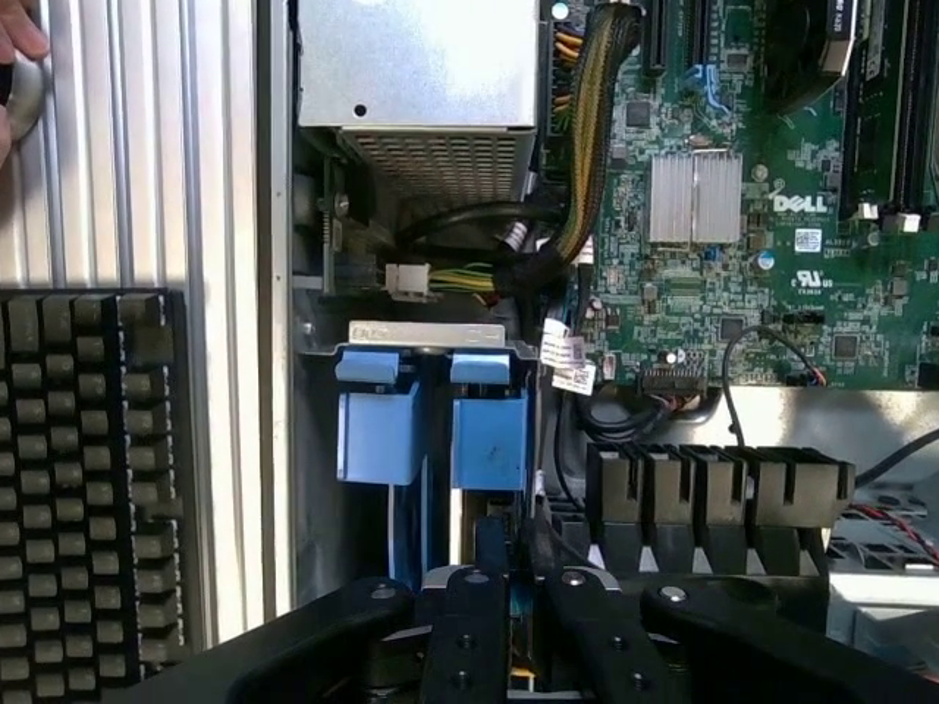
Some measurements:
the black keyboard distance to camera = 30 cm
